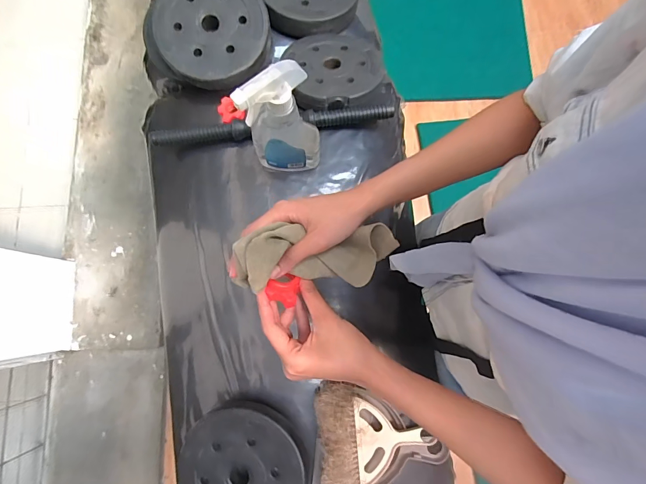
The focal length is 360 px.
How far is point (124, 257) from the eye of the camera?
117.1cm

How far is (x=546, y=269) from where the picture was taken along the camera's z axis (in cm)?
19.6

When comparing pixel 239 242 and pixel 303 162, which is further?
pixel 303 162

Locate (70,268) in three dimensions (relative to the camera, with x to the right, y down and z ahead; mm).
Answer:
(-814, 87, 1165)

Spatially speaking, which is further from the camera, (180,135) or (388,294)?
(388,294)

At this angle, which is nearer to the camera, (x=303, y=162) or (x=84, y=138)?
(x=303, y=162)

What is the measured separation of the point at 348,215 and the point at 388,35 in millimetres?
1502

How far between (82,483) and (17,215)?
1.061 meters

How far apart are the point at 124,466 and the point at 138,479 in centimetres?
6.0

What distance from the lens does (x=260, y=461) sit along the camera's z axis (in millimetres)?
477

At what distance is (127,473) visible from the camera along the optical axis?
1.099 meters

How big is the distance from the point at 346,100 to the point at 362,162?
0.100 metres

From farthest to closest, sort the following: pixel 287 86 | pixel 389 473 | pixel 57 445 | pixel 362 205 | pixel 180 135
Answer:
pixel 57 445, pixel 180 135, pixel 389 473, pixel 287 86, pixel 362 205

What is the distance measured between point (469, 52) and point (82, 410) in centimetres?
215.8

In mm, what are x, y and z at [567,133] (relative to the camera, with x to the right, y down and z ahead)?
(141, -62, 207)

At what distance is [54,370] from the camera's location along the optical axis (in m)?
1.161

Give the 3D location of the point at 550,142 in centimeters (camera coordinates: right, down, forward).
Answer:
(13.7, -6.0, 21.7)

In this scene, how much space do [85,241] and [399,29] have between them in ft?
4.843

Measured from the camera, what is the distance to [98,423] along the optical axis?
110.3 centimetres

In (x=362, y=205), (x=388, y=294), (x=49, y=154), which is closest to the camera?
(x=362, y=205)

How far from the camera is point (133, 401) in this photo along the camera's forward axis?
112.9cm

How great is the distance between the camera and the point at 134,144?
122.3 cm

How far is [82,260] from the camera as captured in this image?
1.175 meters
